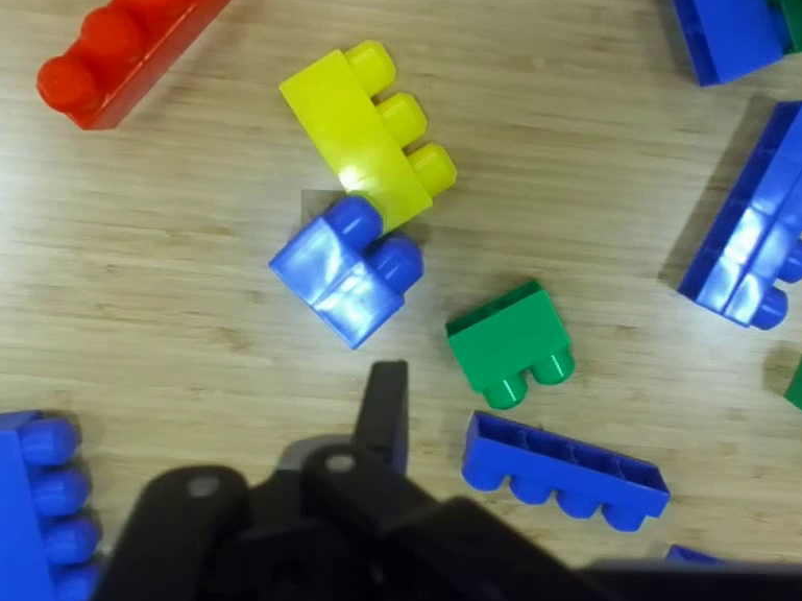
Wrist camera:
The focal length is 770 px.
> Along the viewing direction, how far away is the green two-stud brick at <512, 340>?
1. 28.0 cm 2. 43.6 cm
2
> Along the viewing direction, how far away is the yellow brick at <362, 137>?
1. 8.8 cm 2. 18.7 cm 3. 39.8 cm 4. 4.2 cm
3
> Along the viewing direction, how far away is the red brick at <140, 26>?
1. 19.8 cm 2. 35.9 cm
2
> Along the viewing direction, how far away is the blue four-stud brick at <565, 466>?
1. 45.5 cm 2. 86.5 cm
1
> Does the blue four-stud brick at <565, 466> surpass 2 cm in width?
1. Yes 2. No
1
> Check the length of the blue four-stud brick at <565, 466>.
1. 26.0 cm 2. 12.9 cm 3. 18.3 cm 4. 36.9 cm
2
